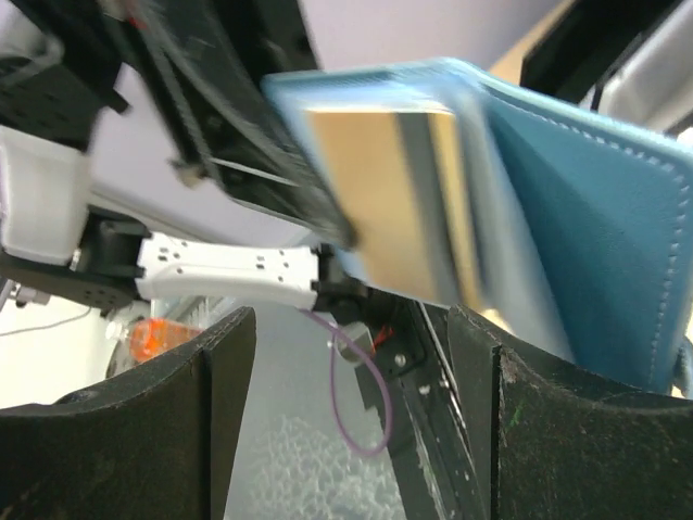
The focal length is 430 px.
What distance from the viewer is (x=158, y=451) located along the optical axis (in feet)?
0.245

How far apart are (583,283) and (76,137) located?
303 millimetres

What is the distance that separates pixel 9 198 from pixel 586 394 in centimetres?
41.0

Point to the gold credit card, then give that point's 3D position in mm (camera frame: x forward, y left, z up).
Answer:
(379,185), at (147, -11, 26)

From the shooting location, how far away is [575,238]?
0.383 ft

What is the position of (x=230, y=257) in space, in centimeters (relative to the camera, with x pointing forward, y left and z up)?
(48.2, 13.0, 0.2)

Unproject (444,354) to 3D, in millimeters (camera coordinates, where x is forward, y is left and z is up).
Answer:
(508, -118, -113)

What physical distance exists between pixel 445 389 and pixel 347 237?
0.386m

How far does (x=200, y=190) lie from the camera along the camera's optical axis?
732mm

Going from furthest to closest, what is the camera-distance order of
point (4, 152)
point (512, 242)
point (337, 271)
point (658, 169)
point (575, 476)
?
point (337, 271) > point (4, 152) > point (512, 242) > point (658, 169) > point (575, 476)

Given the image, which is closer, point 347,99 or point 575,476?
point 575,476

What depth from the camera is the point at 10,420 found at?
0.044m

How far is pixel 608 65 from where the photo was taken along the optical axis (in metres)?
0.497

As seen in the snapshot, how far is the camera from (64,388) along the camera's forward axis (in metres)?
2.505

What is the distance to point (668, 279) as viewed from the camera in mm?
102

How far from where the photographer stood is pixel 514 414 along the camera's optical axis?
0.280 ft

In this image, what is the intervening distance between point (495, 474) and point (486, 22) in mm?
660

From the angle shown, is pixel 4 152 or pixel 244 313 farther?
pixel 4 152
